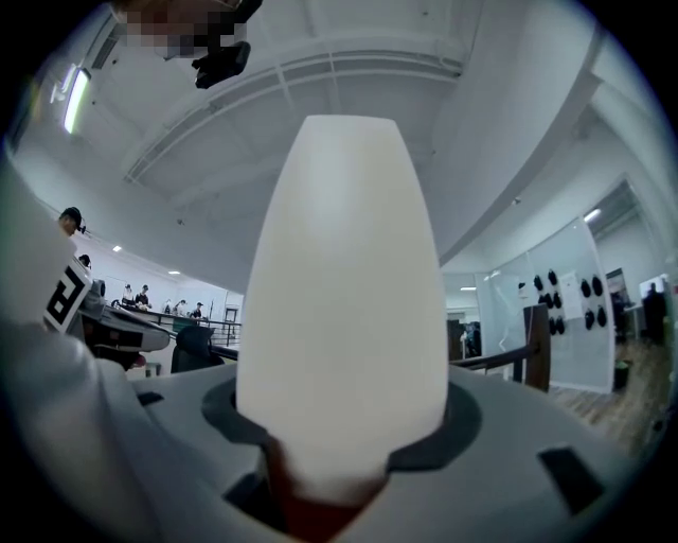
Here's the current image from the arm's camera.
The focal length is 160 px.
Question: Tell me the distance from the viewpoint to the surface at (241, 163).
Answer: Around 7.0 feet.

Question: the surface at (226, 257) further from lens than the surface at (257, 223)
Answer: Yep.

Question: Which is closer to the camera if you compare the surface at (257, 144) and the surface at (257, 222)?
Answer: The surface at (257, 144).

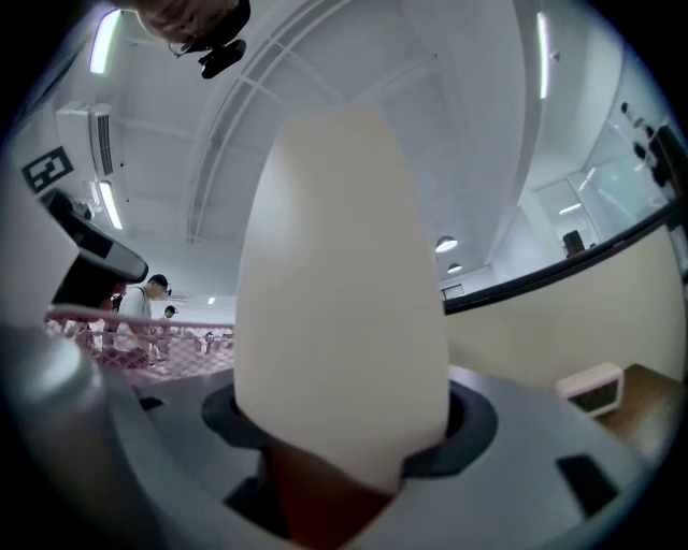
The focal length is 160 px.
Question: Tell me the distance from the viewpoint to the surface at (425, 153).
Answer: Around 7.6 feet.

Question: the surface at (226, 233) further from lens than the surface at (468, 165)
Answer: Yep.

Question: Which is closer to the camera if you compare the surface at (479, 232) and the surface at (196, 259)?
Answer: The surface at (196, 259).

